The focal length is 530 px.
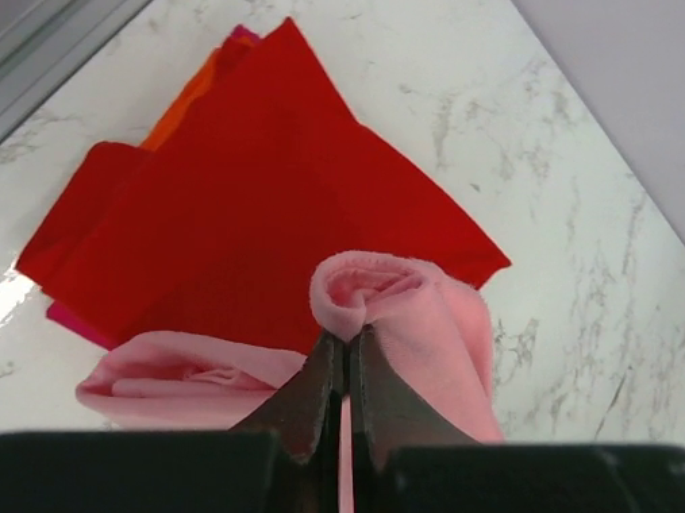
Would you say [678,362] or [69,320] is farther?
[678,362]

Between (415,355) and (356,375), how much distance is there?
4.6 centimetres

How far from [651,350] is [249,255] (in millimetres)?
517

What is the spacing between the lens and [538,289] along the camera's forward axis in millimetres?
527

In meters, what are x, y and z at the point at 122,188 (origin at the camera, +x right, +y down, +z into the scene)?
(-0.126, -0.039, 0.306)

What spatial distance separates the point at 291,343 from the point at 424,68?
280 mm

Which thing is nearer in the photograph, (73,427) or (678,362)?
(73,427)

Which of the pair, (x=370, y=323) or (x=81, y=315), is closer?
(x=370, y=323)

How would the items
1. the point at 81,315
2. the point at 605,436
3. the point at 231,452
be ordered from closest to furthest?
the point at 231,452, the point at 81,315, the point at 605,436

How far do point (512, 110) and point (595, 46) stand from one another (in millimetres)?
97

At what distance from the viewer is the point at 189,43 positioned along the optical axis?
380 millimetres

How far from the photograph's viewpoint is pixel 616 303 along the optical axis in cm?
58.0

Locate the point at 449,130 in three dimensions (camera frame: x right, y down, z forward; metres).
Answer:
(0.097, -0.114, 0.480)

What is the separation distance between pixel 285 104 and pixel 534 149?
0.30m

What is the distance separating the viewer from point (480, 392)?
6.08 inches

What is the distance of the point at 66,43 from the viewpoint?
34.9cm

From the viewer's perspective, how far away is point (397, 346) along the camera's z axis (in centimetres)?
14.4

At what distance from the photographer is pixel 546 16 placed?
51.0 cm

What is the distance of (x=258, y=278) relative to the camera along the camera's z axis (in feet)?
1.08

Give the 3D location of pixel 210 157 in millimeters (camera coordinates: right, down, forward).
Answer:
(-77, -58, 313)

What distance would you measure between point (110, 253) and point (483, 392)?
22.9cm

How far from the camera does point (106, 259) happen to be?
30.0 centimetres

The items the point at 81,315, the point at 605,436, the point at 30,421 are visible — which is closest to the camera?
the point at 81,315
